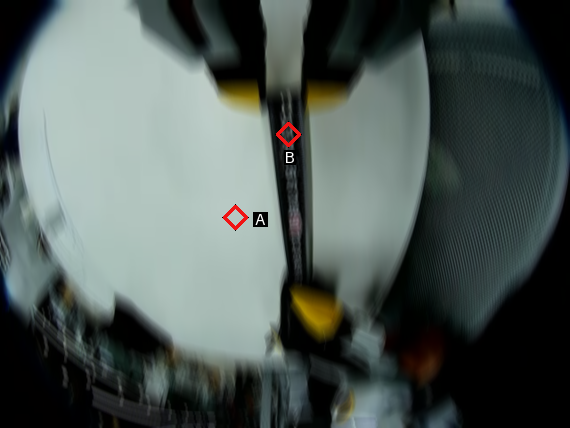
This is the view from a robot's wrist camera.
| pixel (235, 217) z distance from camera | 0.165 m |
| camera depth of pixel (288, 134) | 0.115 m |
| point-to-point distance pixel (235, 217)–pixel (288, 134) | 0.088 m |
